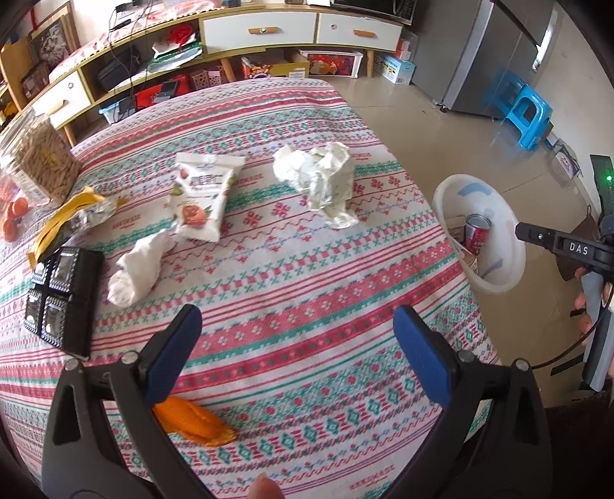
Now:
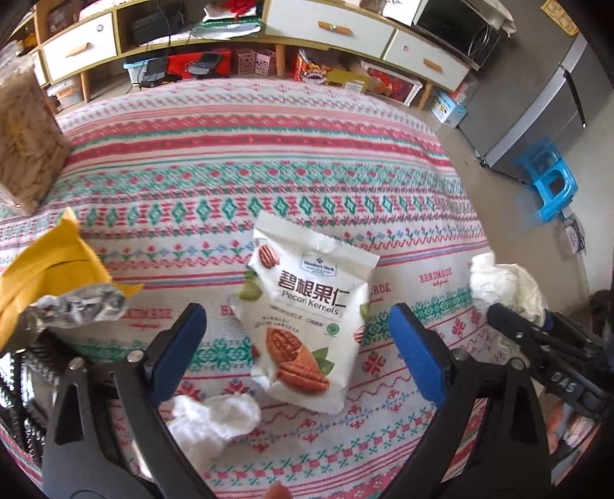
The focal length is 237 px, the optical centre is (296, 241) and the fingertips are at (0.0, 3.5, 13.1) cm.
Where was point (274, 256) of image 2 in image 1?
[187, 172]
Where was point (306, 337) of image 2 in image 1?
[202, 204]
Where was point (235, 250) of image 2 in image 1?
[172, 179]
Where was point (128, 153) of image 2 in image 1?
[116, 156]
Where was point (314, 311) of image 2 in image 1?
[207, 191]
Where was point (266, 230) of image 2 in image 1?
[181, 160]
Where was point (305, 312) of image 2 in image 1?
[203, 194]
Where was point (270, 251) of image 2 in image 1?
[185, 170]
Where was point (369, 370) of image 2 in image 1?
[249, 223]
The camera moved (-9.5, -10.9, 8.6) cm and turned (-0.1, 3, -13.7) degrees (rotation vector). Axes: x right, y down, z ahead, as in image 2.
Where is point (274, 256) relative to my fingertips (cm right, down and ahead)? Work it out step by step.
In image 1: (187, 172)
Lens distortion: too large to triangulate
Depth ≈ 12.6 cm
Right of the camera = (x - centre x) · depth / focal length = (274 - 296) · 12.6 / 237 = -1.2 cm
Down from the camera = (y - centre y) · depth / focal length = (256 - 241) · 12.6 / 237 = 0.8 cm
Offset = (right, down, depth) - fingertips = (-1.2, 0.8, 12.6) - (0.0, 3.5, 13.1) = (-1.2, -2.7, -0.5) cm
Between the fingers? no
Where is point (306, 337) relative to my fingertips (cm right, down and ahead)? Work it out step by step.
In image 1: (202, 204)
Lens distortion: too large to triangulate
Depth ≈ 12.0 cm
Right of the camera ≈ 0.5 cm
Down from the camera ≈ 5.2 cm
Offset = (right, down, depth) - fingertips = (0.5, 5.2, 12.0) - (0.0, 3.5, 13.1) = (0.5, 1.7, -1.1) cm
Between the fingers? maybe
